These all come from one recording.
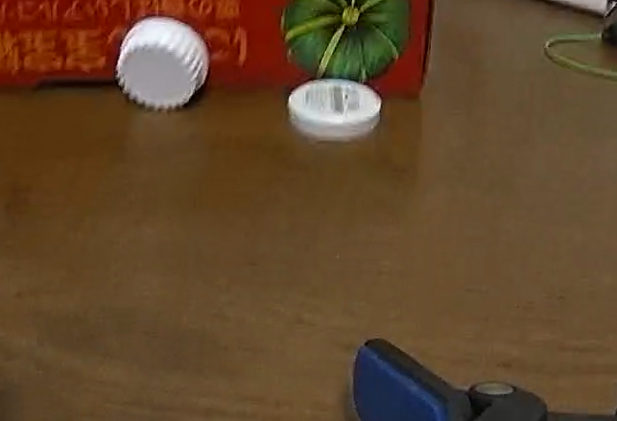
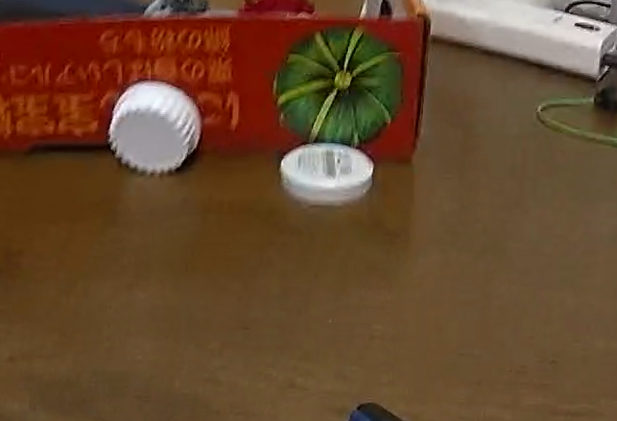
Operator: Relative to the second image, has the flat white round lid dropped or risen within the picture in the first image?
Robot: risen
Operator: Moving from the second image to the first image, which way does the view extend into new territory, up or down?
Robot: down
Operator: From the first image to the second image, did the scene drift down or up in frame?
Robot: down
